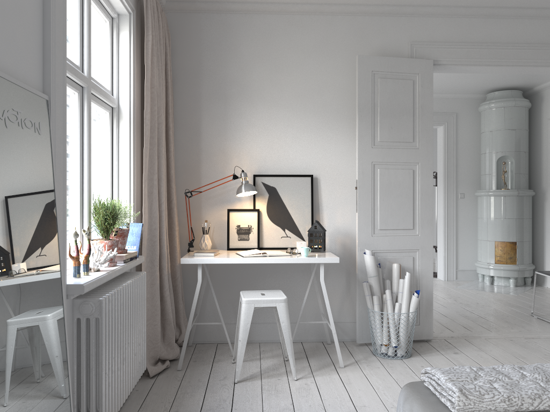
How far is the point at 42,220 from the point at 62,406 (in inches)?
26.3

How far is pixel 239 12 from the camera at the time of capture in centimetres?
393

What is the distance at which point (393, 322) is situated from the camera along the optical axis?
3.48m

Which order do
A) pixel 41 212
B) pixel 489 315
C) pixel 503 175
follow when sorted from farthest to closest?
1. pixel 503 175
2. pixel 489 315
3. pixel 41 212

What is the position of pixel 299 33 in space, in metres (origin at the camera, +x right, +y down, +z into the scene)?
(0.21, -1.42, 3.97)

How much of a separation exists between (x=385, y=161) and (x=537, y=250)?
4167mm

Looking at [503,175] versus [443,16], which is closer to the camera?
[443,16]

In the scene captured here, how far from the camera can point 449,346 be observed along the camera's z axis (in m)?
3.83

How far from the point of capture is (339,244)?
3980 millimetres

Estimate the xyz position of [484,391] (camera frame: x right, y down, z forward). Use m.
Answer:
(0.62, 0.55, 1.40)

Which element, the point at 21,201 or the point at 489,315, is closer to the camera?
the point at 21,201

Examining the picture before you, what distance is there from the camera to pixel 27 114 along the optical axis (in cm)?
159

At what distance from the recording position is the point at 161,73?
3.39 meters

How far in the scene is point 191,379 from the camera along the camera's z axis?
312 centimetres

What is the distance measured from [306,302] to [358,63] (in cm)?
200

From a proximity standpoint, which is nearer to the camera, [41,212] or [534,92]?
[41,212]

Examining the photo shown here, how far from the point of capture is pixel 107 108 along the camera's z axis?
2.86 m

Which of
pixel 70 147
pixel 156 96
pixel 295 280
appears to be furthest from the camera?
pixel 295 280

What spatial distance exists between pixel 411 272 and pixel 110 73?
8.93 ft

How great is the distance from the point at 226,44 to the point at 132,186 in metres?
1.60

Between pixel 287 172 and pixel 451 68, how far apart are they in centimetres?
169

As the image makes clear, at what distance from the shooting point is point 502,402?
136 cm

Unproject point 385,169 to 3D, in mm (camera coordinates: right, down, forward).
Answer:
(898, -286, 3877)
